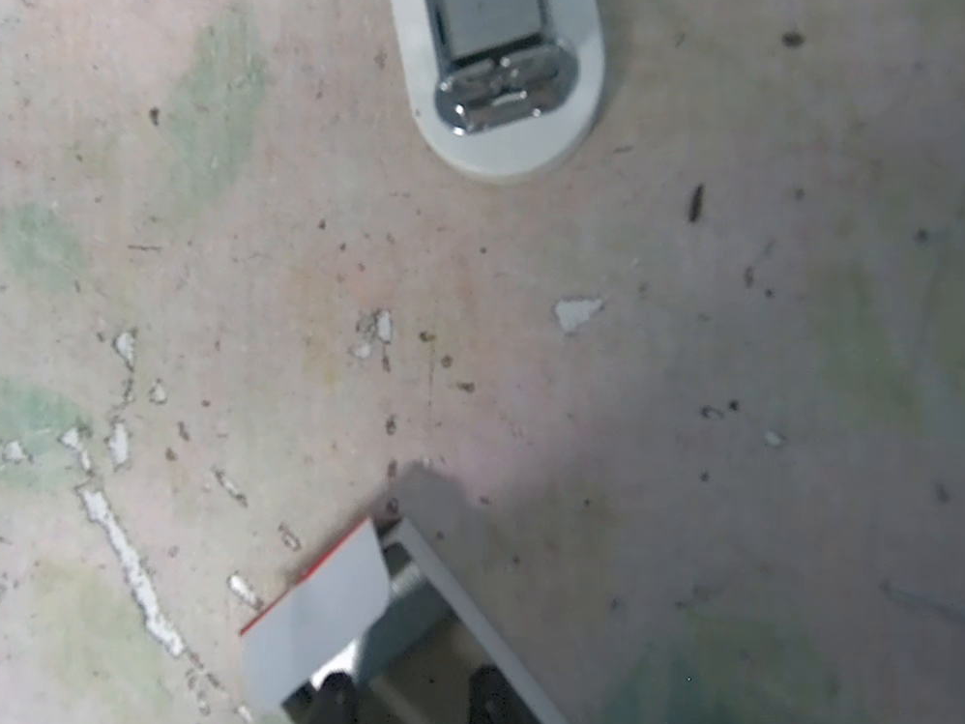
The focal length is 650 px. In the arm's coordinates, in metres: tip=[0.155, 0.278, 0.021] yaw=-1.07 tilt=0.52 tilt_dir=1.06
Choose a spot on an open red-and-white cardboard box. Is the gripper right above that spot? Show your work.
Open red-and-white cardboard box: pixel (314, 620)
Where the gripper would land: (404, 691)
Offset right in the picture ≈ -0.014 m
Offset up in the picture ≈ 0.009 m
Picture right, in the arm's axes = (cos(yaw), sin(yaw)) = (cos(-1.07), sin(-1.07)) = (0.480, -0.877)
Picture up, in the arm's axes = (-sin(yaw), cos(yaw)) = (0.877, 0.480)
Move = offset right * picture right + offset up * picture up = -0.014 * (0.480, -0.877) + 0.009 * (0.877, 0.480) = (0.001, 0.017) m
Goal = tip + move = (0.155, 0.278) + (0.001, 0.017) = (0.156, 0.295) m
Distance to move = sqrt(0.001^2 + 0.017^2) = 0.017 m
Lined up (within 0.02 m)? 0.017 < 0.02, so yes
